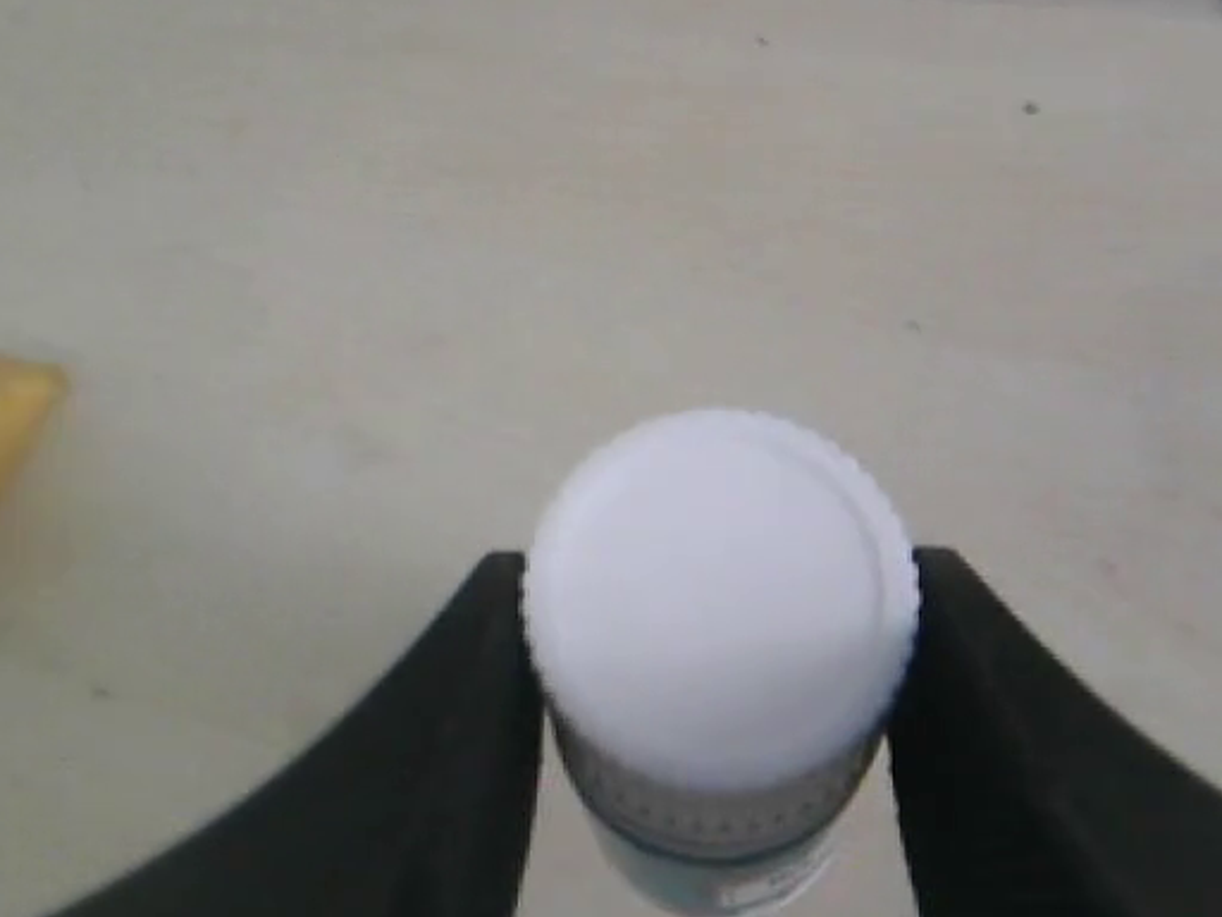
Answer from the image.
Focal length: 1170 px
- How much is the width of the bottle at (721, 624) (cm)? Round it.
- 3 cm.
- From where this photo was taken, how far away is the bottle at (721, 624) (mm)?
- 96 mm.
